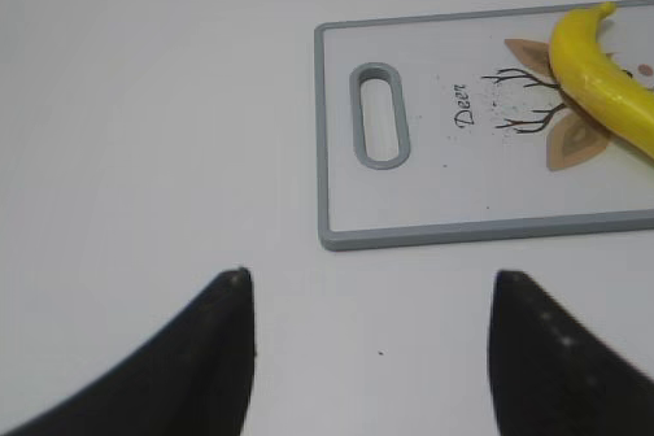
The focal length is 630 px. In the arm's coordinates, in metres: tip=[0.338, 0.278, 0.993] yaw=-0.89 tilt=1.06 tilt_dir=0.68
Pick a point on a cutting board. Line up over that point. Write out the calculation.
Cutting board: pixel (493, 157)
Spot straight below the gripper: below the picture
Offset right in the picture ≈ 0.091 m
Offset up in the picture ≈ 0.234 m
Picture right, in the arm's axes = (cos(yaw), sin(yaw)) = (cos(-0.89), sin(-0.89)) = (0.629, -0.777)
Picture up, in the arm's axes = (-sin(yaw), cos(yaw)) = (0.777, 0.629)
Move = offset right · picture right + offset up · picture up = 0.091 · (0.629, -0.777) + 0.234 · (0.777, 0.629) = (0.239, 0.076) m
New position = tip + move = (0.338, 0.278) + (0.239, 0.076) = (0.577, 0.354) m
Distance to move = √(0.239² + 0.076²) = 0.251 m
Lined up already (within 0.02 m)? 0.251 ≥ 0.02, so no
